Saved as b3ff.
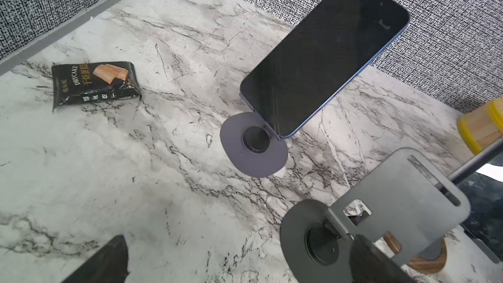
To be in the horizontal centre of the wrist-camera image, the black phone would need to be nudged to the left.
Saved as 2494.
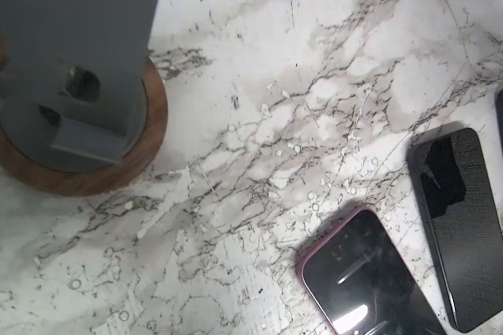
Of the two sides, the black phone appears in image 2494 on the right.
